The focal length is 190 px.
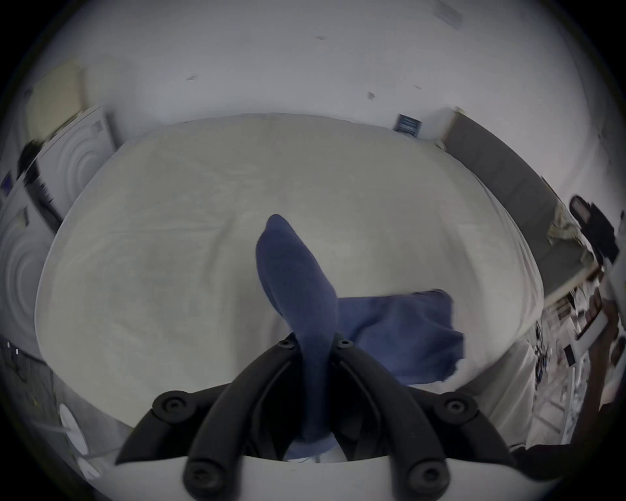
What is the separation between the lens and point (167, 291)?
248mm

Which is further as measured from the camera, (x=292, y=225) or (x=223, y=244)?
(x=292, y=225)

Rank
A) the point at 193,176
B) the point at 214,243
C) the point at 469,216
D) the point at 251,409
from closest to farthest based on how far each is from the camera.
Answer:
the point at 251,409 → the point at 214,243 → the point at 193,176 → the point at 469,216

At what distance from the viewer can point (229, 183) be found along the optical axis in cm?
40.1

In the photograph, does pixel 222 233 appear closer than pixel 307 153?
Yes

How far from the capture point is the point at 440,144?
914 mm

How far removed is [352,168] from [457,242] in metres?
0.376

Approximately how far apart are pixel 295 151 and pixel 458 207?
0.592 metres

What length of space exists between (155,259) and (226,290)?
0.171 metres

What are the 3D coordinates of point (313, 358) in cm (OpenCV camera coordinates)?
(0.0, 5.6, 8.6)

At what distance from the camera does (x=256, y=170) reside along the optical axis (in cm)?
44.3

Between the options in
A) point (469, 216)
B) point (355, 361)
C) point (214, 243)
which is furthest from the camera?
point (469, 216)

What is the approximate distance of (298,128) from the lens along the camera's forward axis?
66.4 centimetres

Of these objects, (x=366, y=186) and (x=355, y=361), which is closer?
(x=355, y=361)

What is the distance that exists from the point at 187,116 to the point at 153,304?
1.085m

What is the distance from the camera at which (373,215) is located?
416 mm

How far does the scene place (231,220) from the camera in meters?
0.345

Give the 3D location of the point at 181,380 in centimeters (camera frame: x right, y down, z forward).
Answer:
(-19.2, 18.8, 18.1)

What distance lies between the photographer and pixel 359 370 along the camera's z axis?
0.218 feet

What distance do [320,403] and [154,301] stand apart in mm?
316

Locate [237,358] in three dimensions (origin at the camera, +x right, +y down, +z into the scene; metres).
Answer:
(-0.107, 0.152, 0.220)

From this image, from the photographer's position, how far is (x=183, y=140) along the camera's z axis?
0.536m

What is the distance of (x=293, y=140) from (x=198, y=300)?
585mm
